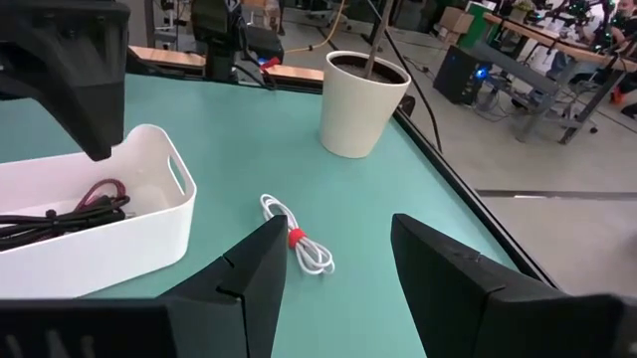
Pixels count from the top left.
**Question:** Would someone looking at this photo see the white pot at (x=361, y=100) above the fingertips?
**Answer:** yes

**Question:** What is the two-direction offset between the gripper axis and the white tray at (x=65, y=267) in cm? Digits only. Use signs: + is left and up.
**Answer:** (19.7, -9.0)

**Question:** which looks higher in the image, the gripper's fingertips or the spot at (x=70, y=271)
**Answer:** the gripper's fingertips

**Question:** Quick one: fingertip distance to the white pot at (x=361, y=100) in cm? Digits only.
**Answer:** 37.8

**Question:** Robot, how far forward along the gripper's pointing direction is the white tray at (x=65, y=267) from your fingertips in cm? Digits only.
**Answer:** 10.3

